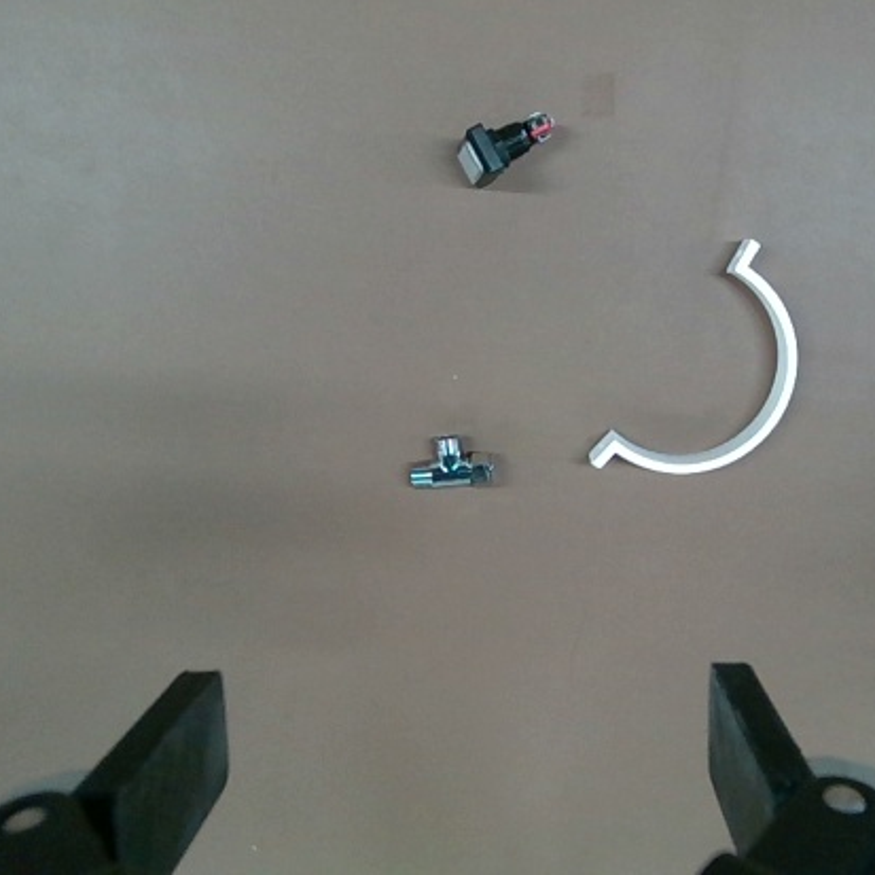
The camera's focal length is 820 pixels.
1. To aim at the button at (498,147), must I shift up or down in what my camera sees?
up
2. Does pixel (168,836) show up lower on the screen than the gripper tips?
yes
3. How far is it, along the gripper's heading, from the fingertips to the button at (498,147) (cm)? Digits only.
39.3
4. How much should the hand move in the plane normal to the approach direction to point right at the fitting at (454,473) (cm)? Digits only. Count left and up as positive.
[4.0, -4.6]
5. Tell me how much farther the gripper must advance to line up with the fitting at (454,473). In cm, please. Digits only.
42.9
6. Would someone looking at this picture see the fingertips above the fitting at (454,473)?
no
